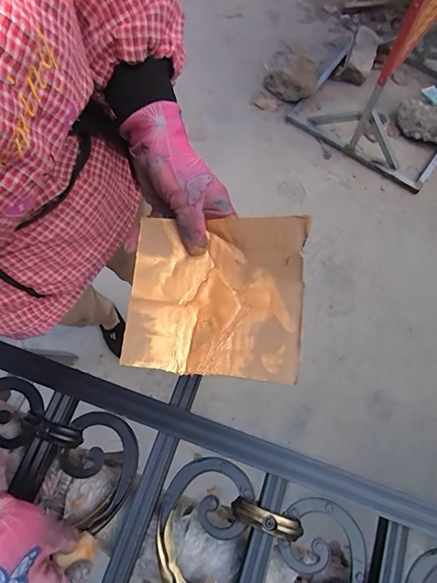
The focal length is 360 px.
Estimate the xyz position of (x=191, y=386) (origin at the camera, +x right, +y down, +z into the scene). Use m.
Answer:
(-0.033, 0.115, 0.440)

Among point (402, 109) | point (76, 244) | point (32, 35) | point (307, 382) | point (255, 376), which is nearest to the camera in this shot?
point (32, 35)

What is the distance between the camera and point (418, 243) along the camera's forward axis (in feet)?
4.245

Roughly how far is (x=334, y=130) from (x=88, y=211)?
1.266m

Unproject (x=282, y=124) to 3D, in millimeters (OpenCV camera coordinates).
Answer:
(242, -637, 1379)

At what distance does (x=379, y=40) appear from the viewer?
55.69 inches

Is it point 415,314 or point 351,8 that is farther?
point 351,8

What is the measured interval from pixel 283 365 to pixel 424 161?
4.567 feet

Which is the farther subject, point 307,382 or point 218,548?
point 307,382

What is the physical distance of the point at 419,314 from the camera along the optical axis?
47.82 inches

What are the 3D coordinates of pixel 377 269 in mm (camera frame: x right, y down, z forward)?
(552, -76, 1252)

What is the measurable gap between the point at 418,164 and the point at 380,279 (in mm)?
484

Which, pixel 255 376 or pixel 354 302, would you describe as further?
pixel 354 302

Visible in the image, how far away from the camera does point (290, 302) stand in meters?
0.314

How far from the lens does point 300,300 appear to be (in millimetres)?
310

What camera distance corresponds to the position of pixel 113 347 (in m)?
1.143

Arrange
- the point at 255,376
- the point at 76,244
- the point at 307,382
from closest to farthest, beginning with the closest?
the point at 255,376, the point at 76,244, the point at 307,382

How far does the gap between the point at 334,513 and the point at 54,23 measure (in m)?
0.507

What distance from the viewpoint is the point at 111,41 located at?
283 mm

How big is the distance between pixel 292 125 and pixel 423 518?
1320mm

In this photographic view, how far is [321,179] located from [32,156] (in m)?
1.263

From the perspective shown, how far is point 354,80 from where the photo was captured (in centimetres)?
144.0

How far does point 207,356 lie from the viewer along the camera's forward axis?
0.314m
